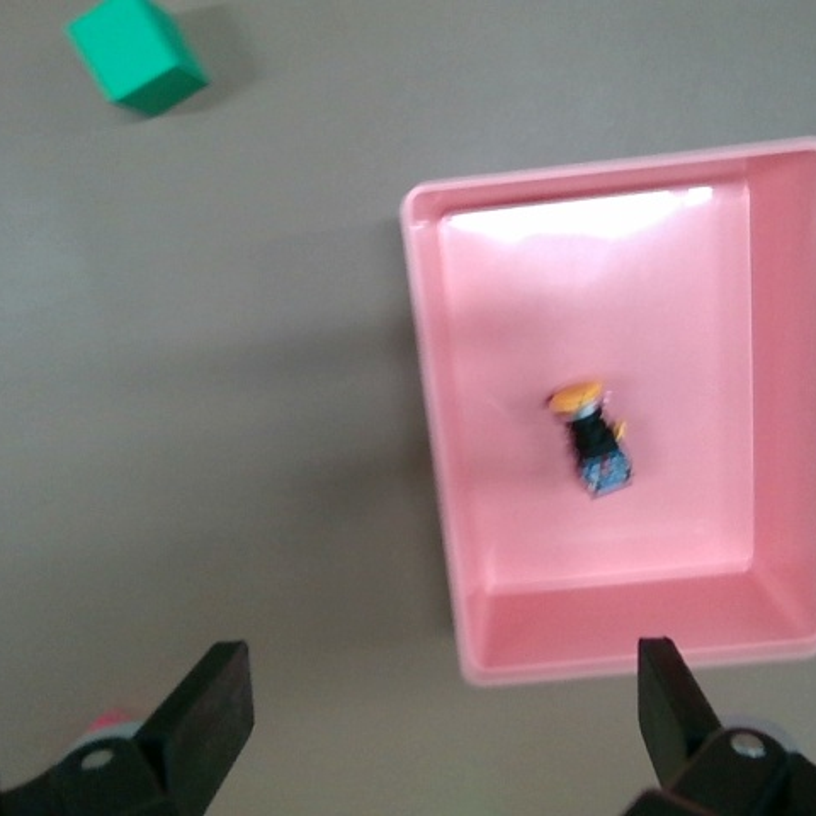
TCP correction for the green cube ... left by 202mm and up by 251mm
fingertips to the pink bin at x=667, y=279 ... 367mm
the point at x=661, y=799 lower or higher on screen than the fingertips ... lower
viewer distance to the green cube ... 393mm
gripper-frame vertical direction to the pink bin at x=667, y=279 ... up
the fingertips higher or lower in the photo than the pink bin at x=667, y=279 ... lower
